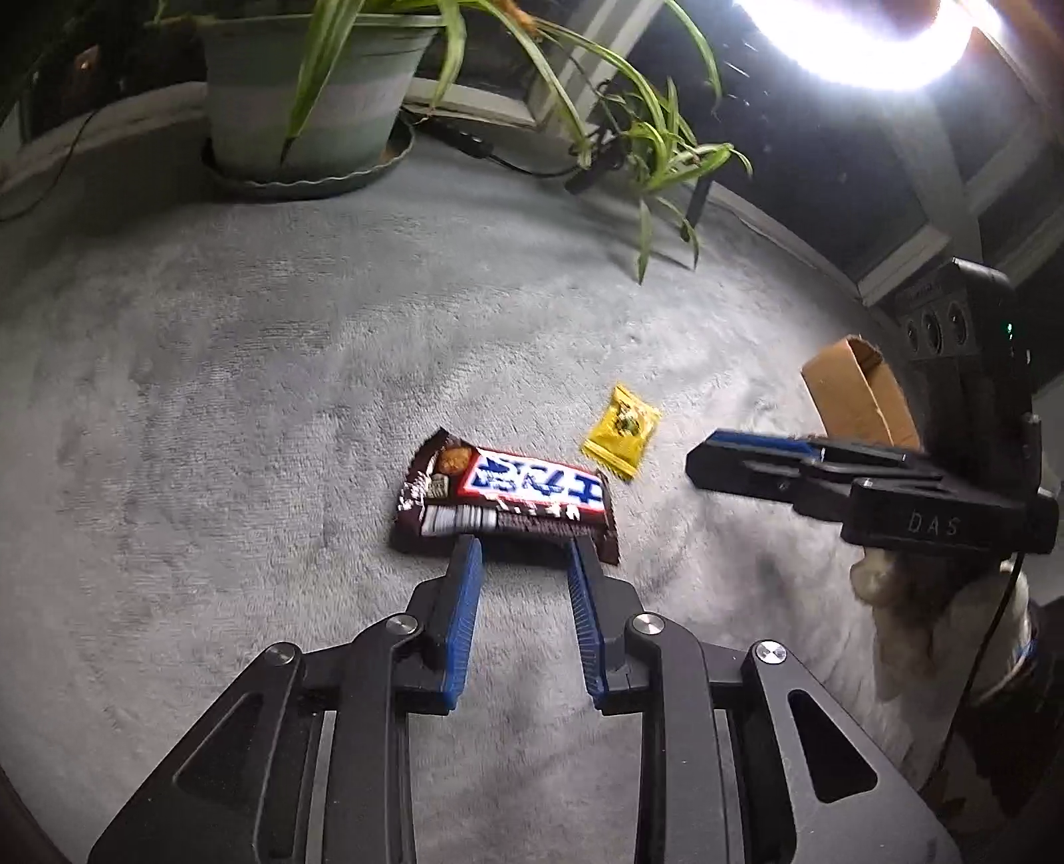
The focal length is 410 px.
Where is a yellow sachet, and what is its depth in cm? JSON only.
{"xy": [622, 432], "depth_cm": 19.3}
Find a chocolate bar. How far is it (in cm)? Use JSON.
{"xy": [505, 501], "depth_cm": 14.0}
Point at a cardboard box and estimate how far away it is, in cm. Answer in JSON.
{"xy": [858, 398], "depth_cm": 26.9}
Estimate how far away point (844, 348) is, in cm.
27.6
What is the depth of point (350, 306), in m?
0.167
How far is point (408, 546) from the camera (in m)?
0.137
